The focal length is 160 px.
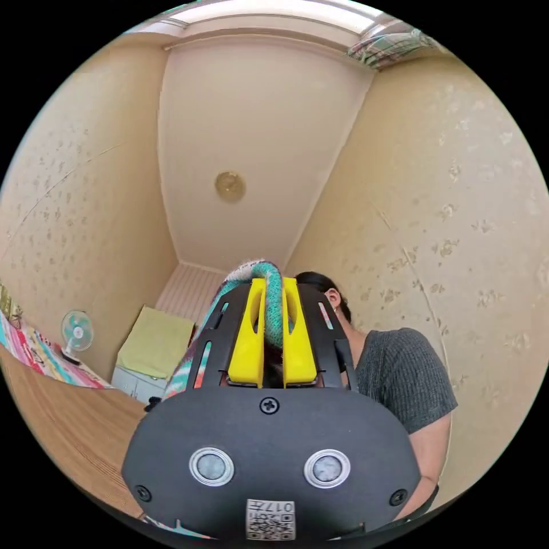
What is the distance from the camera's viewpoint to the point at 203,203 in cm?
262.5

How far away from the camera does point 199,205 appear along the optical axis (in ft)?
8.682

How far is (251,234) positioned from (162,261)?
2122 millimetres

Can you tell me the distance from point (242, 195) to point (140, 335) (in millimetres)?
3188

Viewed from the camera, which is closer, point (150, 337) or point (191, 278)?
point (150, 337)

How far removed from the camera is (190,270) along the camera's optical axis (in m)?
3.827

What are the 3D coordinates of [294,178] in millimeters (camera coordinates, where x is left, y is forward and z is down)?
(-290, 2230, -1591)

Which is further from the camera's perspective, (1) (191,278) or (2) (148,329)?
(1) (191,278)

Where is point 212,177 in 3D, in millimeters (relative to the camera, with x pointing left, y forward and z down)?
(1062, 2253, -1702)

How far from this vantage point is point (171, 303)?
3.215 m

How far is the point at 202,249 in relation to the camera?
11.388 feet

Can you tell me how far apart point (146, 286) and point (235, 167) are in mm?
2840

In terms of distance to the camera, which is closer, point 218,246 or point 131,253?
point 131,253

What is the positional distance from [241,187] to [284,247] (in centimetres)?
145.2

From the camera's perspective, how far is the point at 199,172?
2.178m

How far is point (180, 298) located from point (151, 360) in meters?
1.582

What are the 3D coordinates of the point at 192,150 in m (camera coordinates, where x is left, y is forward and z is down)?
(1.335, 1.862, -2.066)

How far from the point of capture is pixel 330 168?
2043mm

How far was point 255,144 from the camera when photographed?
184.7 cm

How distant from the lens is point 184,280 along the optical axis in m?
3.630

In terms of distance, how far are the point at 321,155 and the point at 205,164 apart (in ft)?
5.939
